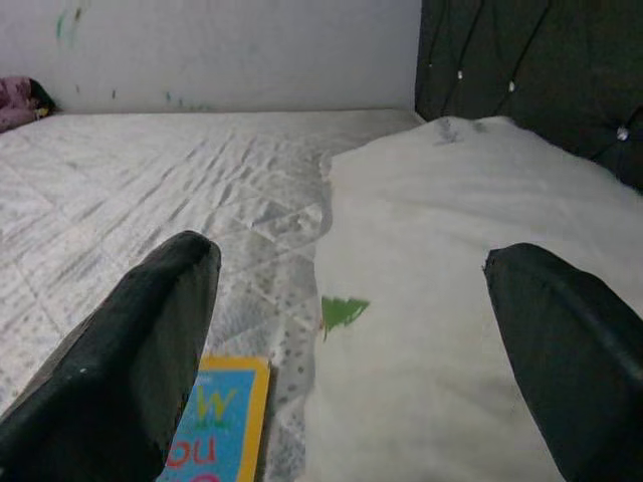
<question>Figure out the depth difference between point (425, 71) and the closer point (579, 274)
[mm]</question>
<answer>It's 1143 millimetres farther away.</answer>
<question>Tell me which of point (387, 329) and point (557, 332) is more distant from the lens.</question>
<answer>That's point (387, 329).</answer>
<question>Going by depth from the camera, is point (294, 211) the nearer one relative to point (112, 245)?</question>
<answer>No</answer>
